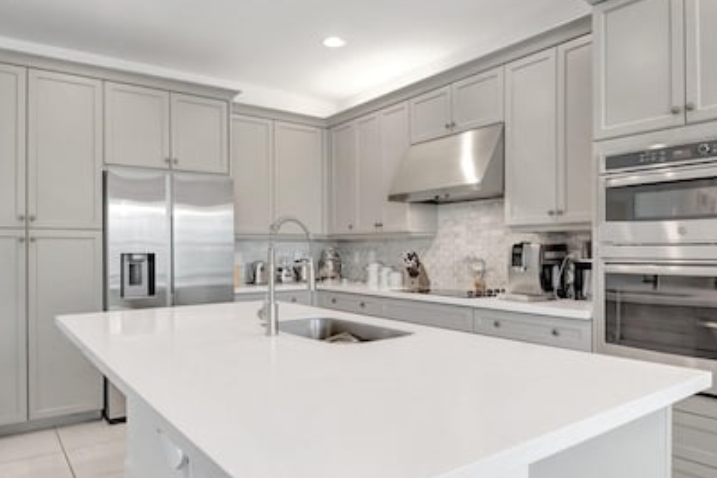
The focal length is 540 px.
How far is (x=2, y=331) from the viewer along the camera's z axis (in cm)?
335

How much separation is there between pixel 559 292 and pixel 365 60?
222 cm

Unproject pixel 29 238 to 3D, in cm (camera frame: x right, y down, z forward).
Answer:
(-209, -1, 343)

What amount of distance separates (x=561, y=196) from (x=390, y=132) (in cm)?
164

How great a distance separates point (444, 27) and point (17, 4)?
101 inches

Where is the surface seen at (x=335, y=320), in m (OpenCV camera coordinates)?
(-0.10, 0.35, 2.32)

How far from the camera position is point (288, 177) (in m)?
4.79

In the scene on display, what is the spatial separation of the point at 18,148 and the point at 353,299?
2.48 m

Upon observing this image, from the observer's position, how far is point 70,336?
1960 mm

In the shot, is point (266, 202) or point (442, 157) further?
point (266, 202)

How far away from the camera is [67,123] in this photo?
358 cm

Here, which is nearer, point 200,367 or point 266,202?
point 200,367

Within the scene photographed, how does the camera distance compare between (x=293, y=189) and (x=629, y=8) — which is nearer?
(x=629, y=8)

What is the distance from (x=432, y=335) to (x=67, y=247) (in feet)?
8.99

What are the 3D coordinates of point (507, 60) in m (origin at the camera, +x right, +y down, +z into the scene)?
(0.92, -1.11, 3.39)

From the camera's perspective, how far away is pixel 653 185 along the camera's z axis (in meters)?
2.38

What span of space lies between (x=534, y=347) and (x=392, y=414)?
0.84 m

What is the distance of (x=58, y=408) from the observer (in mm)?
3522

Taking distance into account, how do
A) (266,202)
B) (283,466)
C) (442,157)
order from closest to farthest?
1. (283,466)
2. (442,157)
3. (266,202)

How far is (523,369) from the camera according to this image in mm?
1402

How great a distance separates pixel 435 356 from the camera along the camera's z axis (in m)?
1.55

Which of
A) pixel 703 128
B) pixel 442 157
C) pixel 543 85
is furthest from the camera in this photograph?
pixel 442 157

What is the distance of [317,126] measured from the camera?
4996 millimetres
